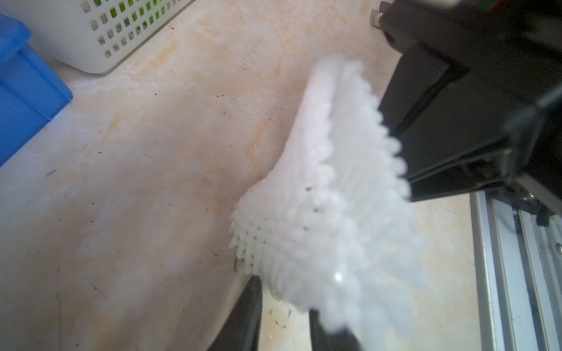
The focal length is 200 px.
From this vantage point, how far off is the spot at (153, 83) (centimeters)? A rough figure will do.
Answer:
The spot at (153, 83) sits about 21 cm away.
If I drew a straight line from the spot at (305, 37) to the spot at (213, 18), how long would it be (centimeters)? A rough figure will do.
Answer:
Estimated: 13 cm.
If you stretched a string from the spot at (345, 312) straight to the spot at (153, 83), how long would it be (centimeters)? A rough figure will do.
Answer:
Looks like 25 cm.
what is distance between the spot at (488, 277) and the spot at (50, 247)
Measure in centimeters. A rough figure will do.
Answer:
Around 35 cm, point to point.
Report the depth value at the spot at (313, 321). Measure in centimeters. A rough figure will do.
Answer:
Around 8 cm.
